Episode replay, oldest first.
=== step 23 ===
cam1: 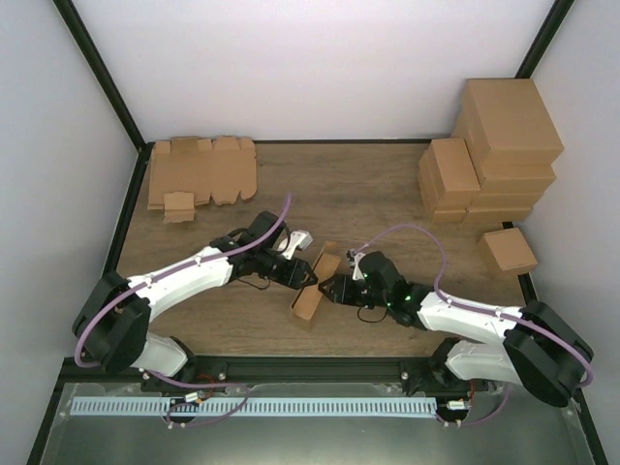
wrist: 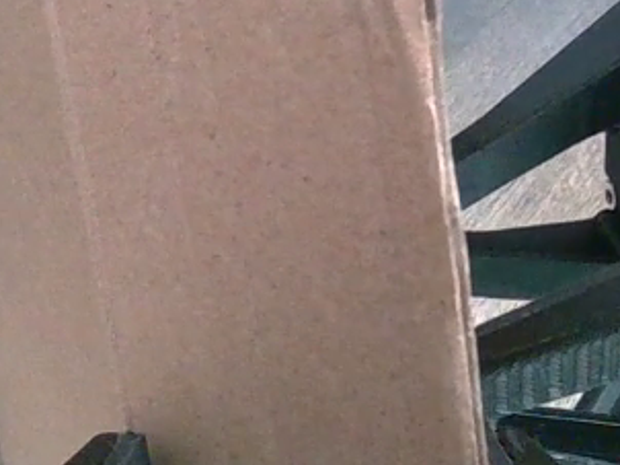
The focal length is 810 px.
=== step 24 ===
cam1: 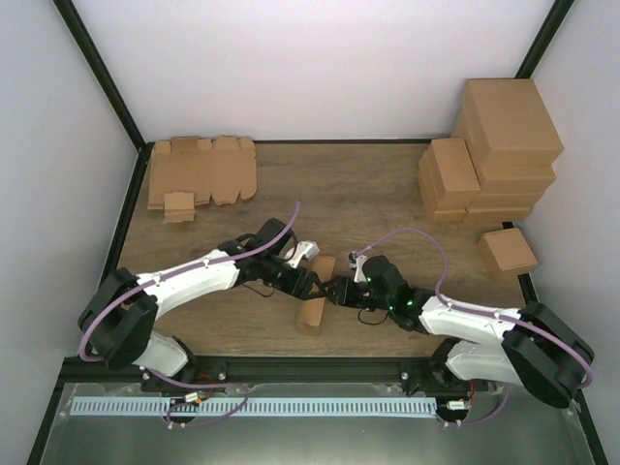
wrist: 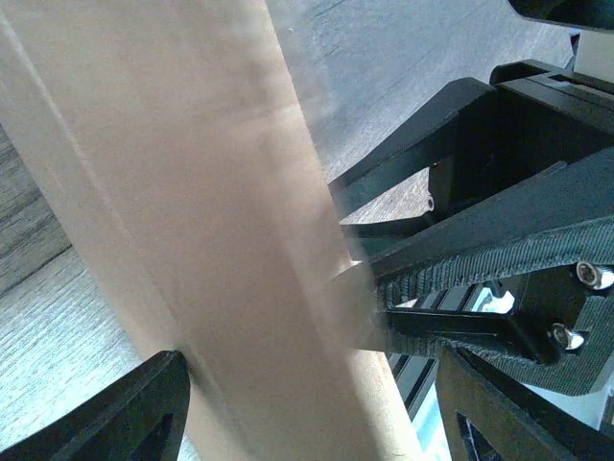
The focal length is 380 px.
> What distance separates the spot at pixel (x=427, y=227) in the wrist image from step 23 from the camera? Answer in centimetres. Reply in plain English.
Approximately 6.9 cm.
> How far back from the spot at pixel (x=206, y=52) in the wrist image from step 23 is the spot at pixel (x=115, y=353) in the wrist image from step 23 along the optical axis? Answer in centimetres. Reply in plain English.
It's 2.5 cm farther away.
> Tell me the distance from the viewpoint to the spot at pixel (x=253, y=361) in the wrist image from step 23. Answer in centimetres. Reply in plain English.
It's about 8.3 cm away.
